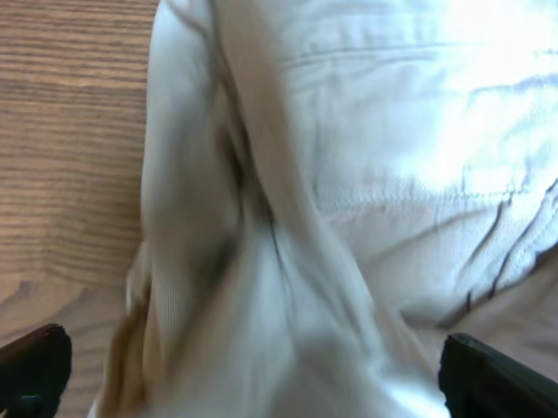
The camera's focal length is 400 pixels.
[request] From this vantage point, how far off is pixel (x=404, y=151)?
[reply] 6.6 in
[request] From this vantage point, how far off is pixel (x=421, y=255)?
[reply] 6.9 in
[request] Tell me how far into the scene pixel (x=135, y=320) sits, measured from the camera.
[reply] 7.1 in
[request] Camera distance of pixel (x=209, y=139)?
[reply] 6.6 in
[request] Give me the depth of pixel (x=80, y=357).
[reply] 7.2 in
